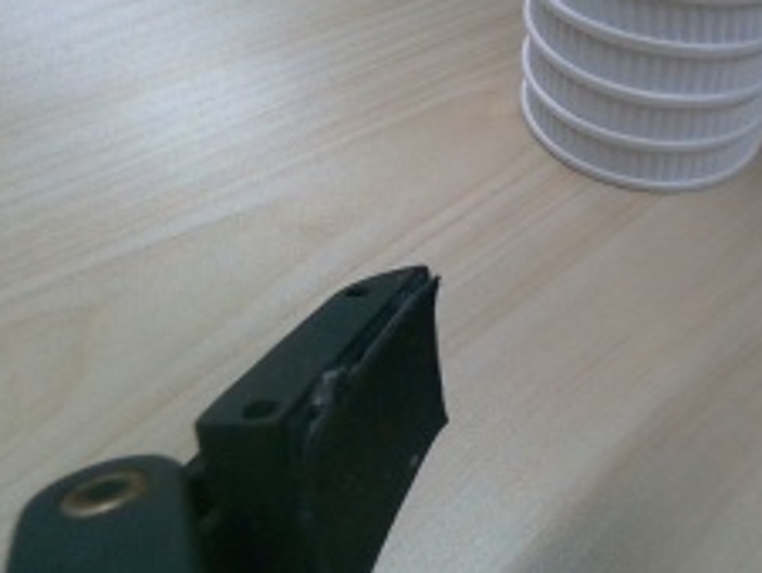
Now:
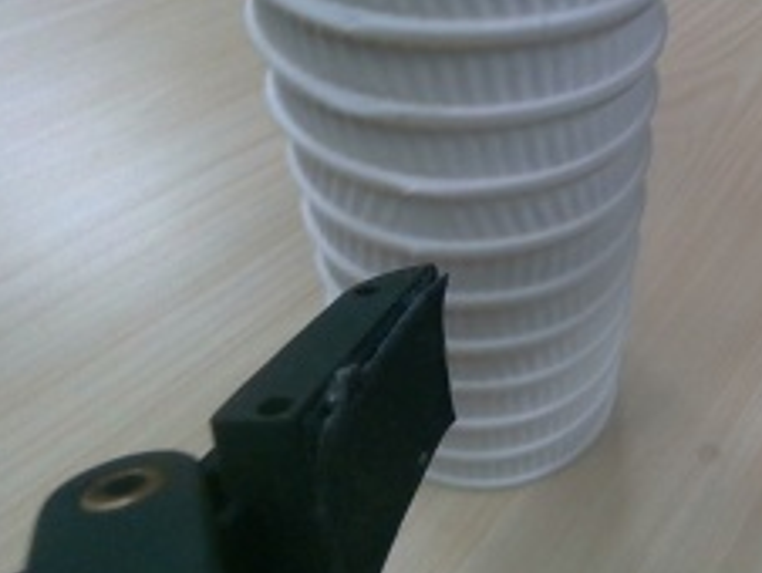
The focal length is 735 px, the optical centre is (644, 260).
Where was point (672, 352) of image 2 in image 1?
out of view
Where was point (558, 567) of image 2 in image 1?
[701, 255]
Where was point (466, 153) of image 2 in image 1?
out of view
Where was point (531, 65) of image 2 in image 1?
out of view
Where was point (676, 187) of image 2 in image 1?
out of view
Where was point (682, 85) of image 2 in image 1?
out of view
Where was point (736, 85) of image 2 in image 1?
out of view
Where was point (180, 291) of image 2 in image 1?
[365, 6]
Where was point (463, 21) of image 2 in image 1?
out of view
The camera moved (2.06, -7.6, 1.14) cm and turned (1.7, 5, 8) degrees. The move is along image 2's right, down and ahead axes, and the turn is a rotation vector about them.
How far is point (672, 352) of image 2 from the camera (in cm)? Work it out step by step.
In image 1: out of view, so can't triangulate
Estimated depth: about 24.5 cm
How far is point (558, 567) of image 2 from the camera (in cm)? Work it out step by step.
In image 1: (701, 255)
Lens distortion: small
With the camera's turn undone = (701, 255) rotated by (-1.7, -5, -8) degrees = (637, 273)
Shift in y = 273 - 567 = -294 px
Pixels from centre = 273 - 260 = 13 px
Depth = (focal length * move down - pixels from centre * move ahead) / shift = (735 * (-7.6) - 13 * 1.14) / (-294) = (-5586 - 14.82) / (-294) = -5600.82 / (-294) = 19.1 cm
